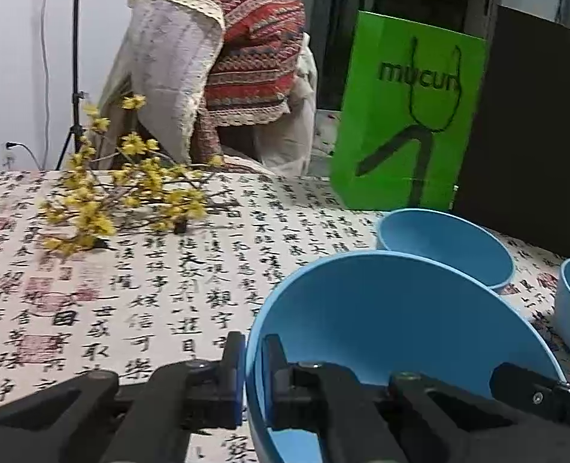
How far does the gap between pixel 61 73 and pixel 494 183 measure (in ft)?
5.333

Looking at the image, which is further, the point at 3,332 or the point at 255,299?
the point at 255,299

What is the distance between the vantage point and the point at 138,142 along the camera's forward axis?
0.500 m

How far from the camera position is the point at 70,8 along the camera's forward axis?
1437 millimetres

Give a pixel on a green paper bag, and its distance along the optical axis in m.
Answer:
[403, 116], 0.594 m

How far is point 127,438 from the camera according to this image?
0.067 m

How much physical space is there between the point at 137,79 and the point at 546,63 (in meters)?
0.907

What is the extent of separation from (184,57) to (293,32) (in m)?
0.320

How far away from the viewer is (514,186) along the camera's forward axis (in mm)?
625

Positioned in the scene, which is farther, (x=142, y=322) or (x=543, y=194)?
(x=543, y=194)

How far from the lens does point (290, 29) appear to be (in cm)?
109.6

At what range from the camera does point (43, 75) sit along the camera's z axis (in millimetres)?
1697

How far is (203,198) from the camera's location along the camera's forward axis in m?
0.544

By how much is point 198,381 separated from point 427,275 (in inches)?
6.12

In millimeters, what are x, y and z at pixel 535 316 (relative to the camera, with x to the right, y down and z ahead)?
(304, 102, 474)

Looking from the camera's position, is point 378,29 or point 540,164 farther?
point 540,164

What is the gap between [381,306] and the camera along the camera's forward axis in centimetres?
22.8

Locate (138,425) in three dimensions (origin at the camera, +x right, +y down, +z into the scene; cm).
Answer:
(-2.6, 3.5, 7.2)

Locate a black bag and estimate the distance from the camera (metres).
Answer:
(553, 134), 0.565 metres
